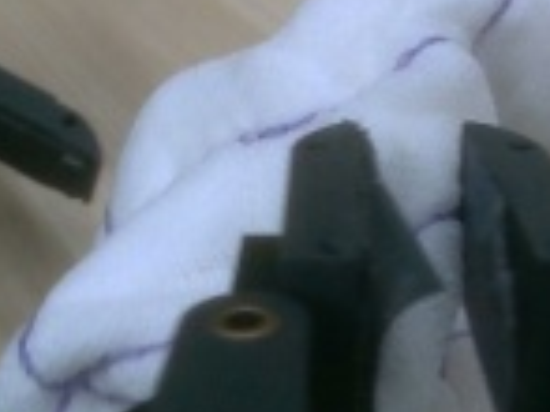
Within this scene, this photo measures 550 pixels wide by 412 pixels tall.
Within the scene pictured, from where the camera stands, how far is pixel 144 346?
106mm

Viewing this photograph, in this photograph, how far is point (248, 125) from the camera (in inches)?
5.47

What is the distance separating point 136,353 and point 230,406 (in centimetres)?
4.8

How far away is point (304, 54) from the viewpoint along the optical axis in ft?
0.459

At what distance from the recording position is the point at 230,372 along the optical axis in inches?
2.50

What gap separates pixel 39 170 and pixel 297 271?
4.96 inches

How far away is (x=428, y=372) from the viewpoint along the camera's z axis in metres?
0.087

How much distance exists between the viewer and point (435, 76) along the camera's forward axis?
0.391ft

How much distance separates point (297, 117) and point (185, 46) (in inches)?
4.85

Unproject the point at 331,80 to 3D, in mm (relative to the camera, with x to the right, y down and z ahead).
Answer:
(9, -21, 133)

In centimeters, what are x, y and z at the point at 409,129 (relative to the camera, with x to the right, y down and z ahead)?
(1.8, -1.0, 10.7)

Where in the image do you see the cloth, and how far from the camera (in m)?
(327, 61), 0.136 m

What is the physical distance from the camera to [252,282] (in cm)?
8.0

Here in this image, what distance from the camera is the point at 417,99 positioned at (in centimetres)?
11.6

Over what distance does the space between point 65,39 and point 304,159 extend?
19.2 centimetres
